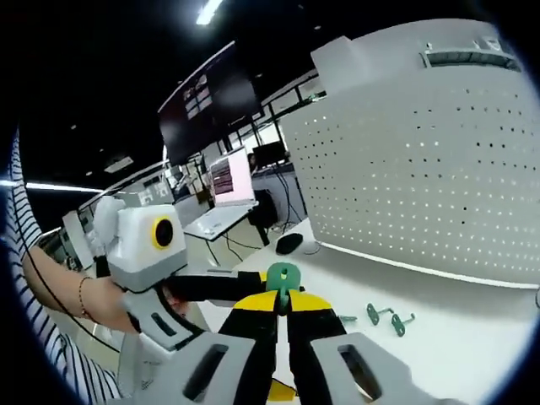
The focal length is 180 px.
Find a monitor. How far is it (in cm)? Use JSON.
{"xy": [268, 153], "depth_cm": 294.0}
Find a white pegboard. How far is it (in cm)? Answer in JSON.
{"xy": [417, 164], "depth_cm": 22.2}
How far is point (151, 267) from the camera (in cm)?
10.3
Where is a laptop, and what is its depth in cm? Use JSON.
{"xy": [231, 187], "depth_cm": 79.5}
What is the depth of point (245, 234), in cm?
278.5
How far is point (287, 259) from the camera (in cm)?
50.2
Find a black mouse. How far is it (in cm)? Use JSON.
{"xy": [289, 242], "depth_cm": 55.9}
